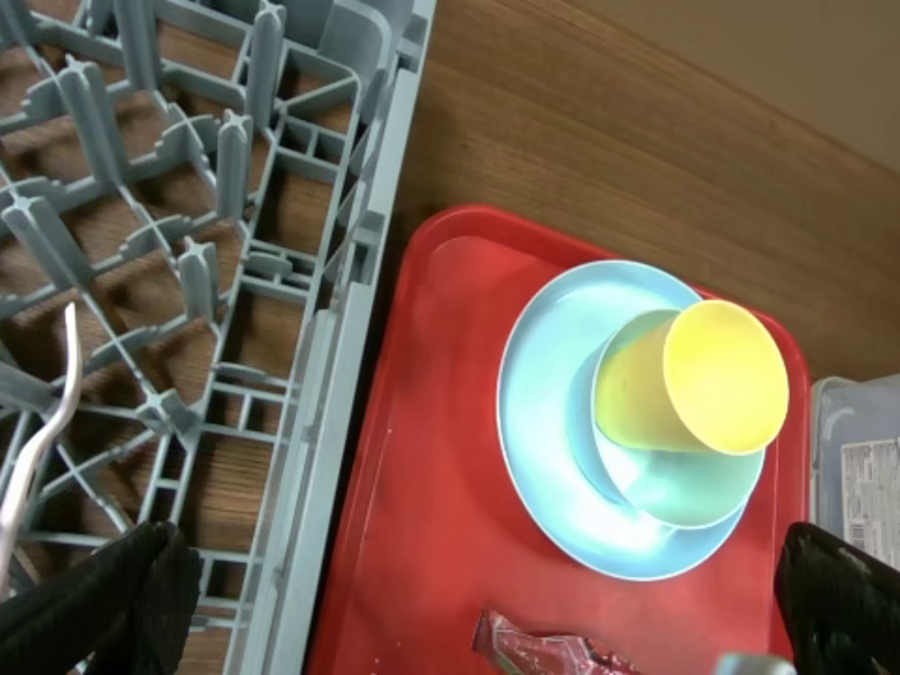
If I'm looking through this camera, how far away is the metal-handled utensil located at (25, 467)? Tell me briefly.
Roughly 22 cm from the viewpoint.
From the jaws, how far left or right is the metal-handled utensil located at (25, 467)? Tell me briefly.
Roughly 17 cm left.
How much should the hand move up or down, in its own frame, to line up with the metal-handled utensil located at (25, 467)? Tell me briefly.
The gripper should go 7 cm down.
